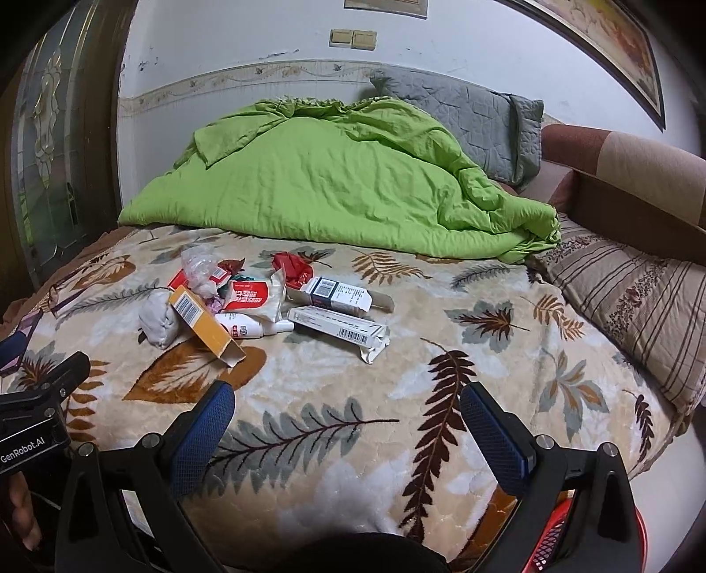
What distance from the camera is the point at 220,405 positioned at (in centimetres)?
9.4

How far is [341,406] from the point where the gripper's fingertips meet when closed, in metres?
0.124

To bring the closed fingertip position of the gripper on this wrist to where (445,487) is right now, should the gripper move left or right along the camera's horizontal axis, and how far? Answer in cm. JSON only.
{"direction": "right", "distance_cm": 7.9}

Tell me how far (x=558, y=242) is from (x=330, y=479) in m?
0.761

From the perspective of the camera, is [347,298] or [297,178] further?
[297,178]

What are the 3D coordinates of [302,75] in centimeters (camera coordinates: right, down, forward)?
(-17.0, -84.8, 72.5)

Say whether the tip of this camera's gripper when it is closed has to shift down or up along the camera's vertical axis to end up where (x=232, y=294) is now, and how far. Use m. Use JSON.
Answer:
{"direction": "up", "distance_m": 0.050}

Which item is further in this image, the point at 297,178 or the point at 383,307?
the point at 297,178

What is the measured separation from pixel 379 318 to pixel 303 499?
0.253m

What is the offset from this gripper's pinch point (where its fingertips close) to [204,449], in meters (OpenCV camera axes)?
(-0.052, 0.015, -0.053)

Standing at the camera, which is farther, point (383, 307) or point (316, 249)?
point (316, 249)

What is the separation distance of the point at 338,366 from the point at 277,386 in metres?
0.070

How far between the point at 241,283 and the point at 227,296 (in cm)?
2.5

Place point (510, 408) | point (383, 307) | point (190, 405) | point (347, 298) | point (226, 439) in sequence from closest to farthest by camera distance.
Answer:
1. point (226, 439)
2. point (190, 405)
3. point (510, 408)
4. point (347, 298)
5. point (383, 307)

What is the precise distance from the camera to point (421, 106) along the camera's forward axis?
27.05 inches

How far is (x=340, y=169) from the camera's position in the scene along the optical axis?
650 mm

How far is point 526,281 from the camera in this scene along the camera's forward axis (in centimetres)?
50.5

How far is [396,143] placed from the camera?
695 millimetres

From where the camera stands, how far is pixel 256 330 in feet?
1.011

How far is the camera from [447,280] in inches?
19.78

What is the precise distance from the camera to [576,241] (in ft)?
1.776

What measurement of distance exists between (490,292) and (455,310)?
5.08 inches

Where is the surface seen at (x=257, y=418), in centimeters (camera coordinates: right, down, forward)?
(-8.0, 10.1, 21.5)

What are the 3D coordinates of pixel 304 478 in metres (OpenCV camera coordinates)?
(-0.034, 0.135, 0.178)

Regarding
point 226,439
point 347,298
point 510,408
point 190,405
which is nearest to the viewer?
point 226,439

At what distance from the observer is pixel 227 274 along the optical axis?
1.071 feet

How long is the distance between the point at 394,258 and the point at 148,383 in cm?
49.2
